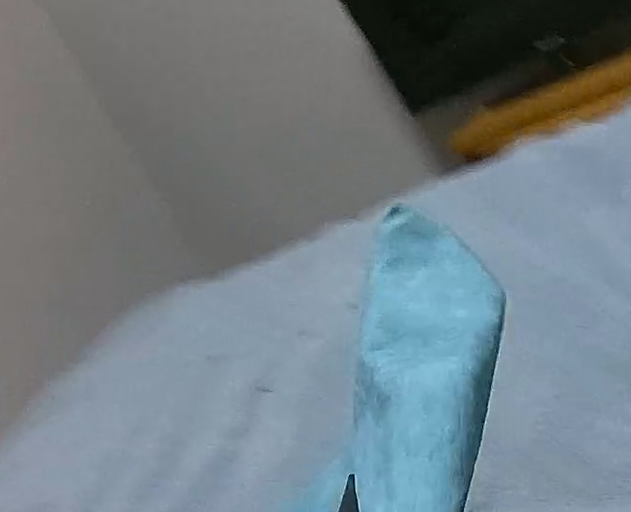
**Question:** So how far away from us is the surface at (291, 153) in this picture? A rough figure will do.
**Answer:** 1.97 metres or so.

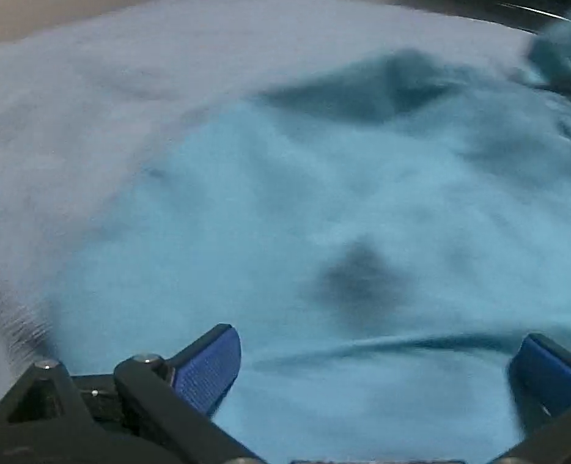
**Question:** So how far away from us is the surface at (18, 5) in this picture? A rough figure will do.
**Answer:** 1.36 metres or so.

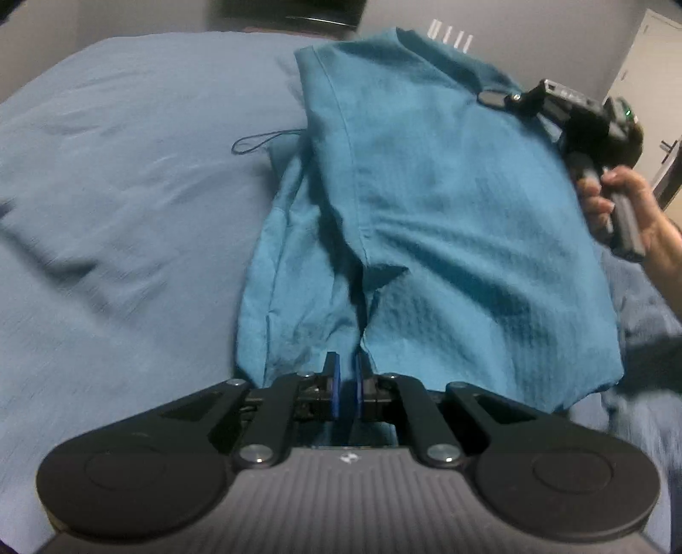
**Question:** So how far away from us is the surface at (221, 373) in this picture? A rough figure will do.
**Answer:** 0.19 metres or so.

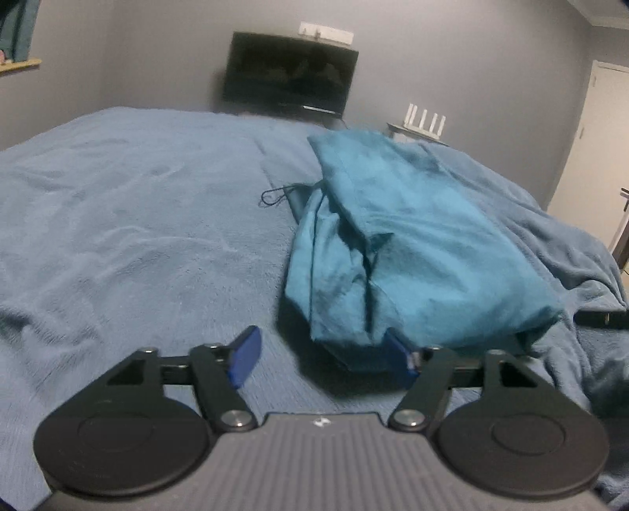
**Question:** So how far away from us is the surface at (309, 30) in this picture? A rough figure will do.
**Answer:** 1.46 metres or so.

